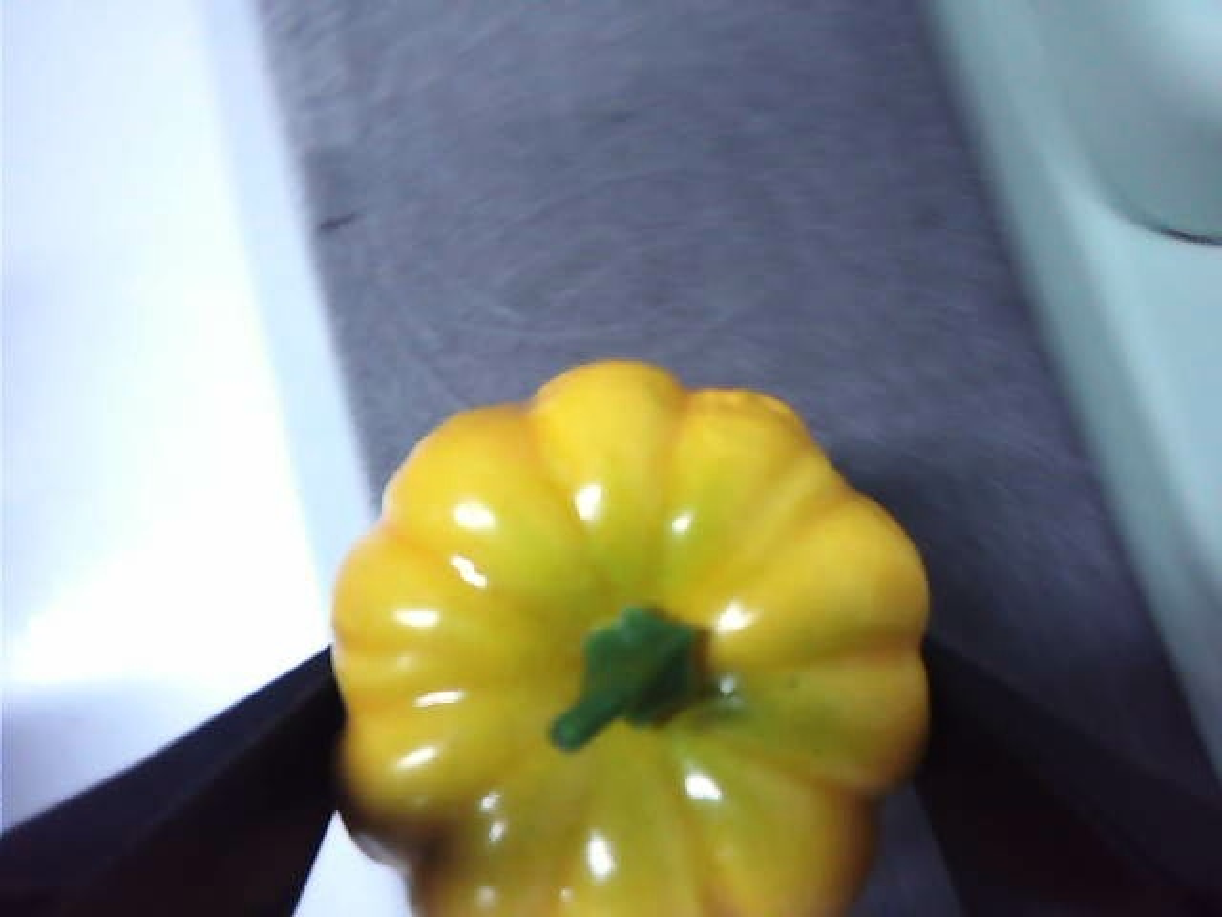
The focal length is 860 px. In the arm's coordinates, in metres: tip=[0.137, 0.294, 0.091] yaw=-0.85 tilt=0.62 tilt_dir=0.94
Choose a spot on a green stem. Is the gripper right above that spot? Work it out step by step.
Green stem: pixel (629, 673)
Going straight down, the gripper lands at: (633, 662)
Error right in the picture ≈ 0.005 m
Error up in the picture ≈ 0.000 m
Picture right, in the arm's axes = (cos(yaw), sin(yaw)) = (cos(-0.85), sin(-0.85)) = (0.660, -0.751)
Picture up, in the arm's axes = (-sin(yaw), cos(yaw)) = (0.751, 0.660)
Move = error right × picture right + error up × picture up = 0.005 × (0.660, -0.751) + 0.000 × (0.751, 0.660) = (0.003, -0.004) m
New position = tip + move = (0.137, 0.294) + (0.003, -0.004) = (0.140, 0.290) m
Length of the move = √(0.003² + (-0.004)²) = 0.005 m
Lined up (within 0.02 m)? 0.005 < 0.02, so yes
